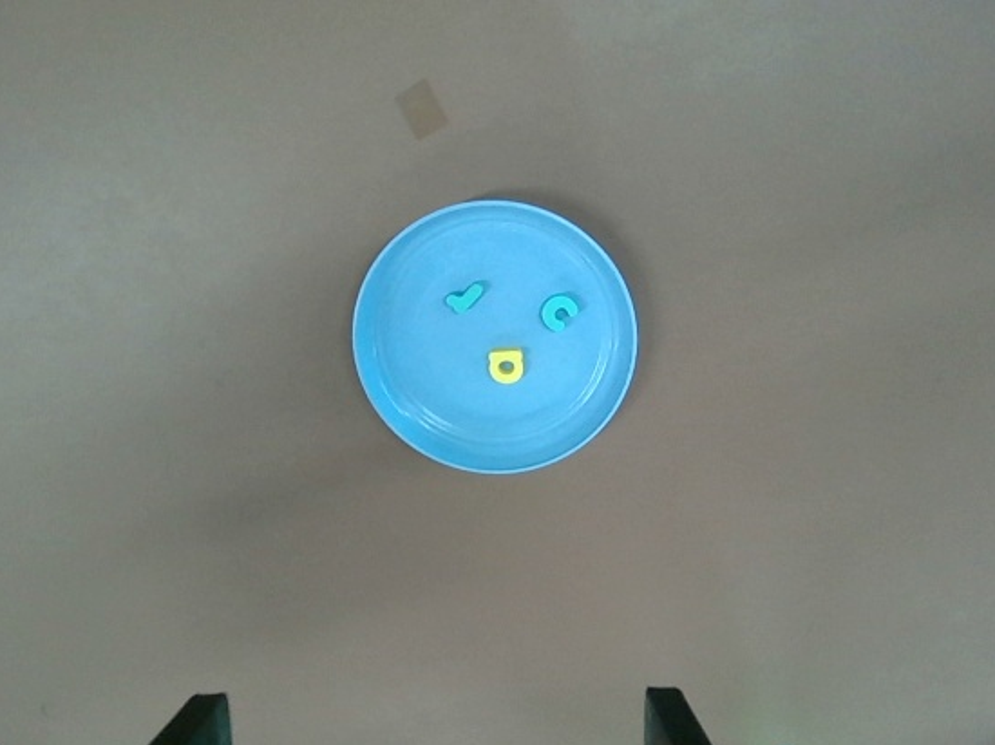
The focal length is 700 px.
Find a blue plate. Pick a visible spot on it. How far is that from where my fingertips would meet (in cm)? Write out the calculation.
Where the fingertips would meet: pixel (442, 706), depth ≈ 16.4 cm
Blue plate: pixel (429, 407), depth ≈ 52.6 cm
Forward = object depth − fingertip depth = 52.6 − 16.4 = 36.2 cm
Right of the fingertips ≈ -3.2 cm
Down from the fingertips ≈ -8.8 cm
Straight-line distance = √(forward² + right² + down²) = √(36.2² + (-3.2)² + (-8.8)²) = 37.4 cm
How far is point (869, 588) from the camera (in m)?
0.59
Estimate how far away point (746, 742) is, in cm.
66.9
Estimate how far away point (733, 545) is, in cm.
57.5
